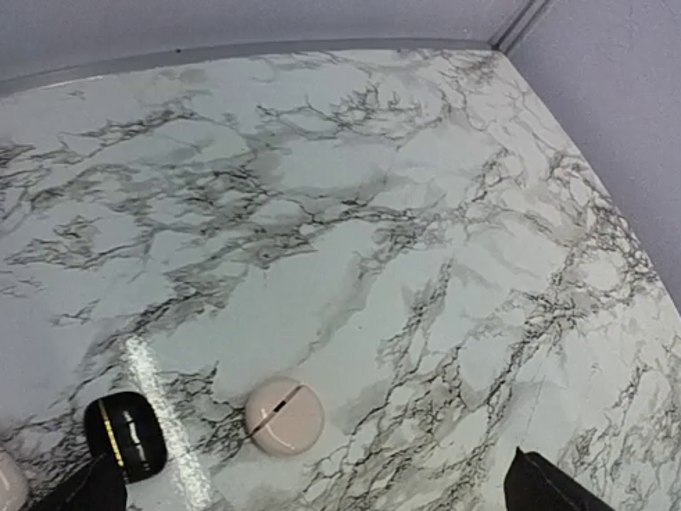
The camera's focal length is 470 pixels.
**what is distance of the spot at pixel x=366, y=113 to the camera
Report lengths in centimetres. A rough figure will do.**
47 cm

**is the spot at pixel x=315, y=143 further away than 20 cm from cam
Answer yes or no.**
yes

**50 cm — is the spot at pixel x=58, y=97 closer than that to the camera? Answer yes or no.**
yes

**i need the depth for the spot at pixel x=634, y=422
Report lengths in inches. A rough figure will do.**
17 in

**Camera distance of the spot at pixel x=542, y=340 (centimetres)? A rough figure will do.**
42 cm

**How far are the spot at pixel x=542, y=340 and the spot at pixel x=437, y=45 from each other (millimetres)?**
421 mm

